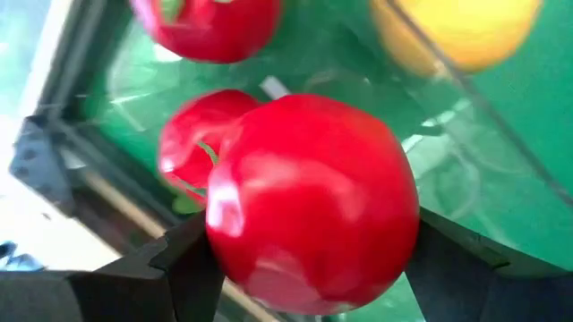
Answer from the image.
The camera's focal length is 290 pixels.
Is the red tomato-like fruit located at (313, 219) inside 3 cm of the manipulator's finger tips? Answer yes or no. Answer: No.
